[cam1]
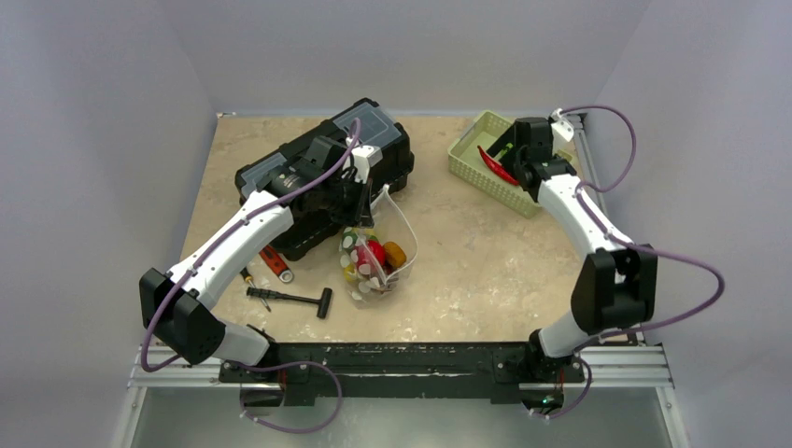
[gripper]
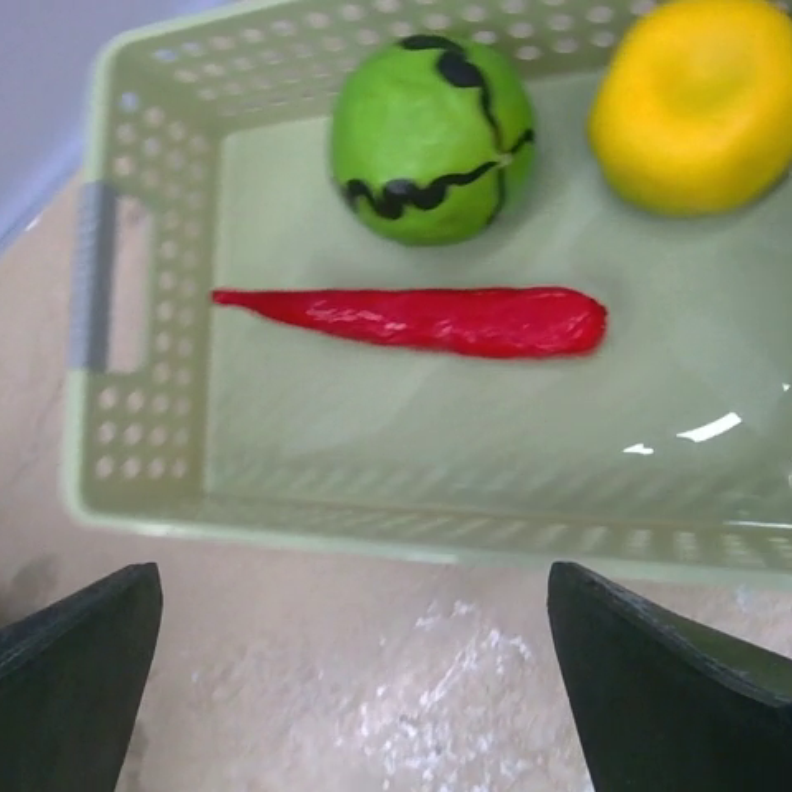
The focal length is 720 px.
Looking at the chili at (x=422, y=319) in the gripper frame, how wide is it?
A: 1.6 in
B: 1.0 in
B: 1.0 in
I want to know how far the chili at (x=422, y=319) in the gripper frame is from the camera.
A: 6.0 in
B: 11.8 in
B: 11.8 in
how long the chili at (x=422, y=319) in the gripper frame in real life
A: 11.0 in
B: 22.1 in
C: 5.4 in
C: 5.4 in
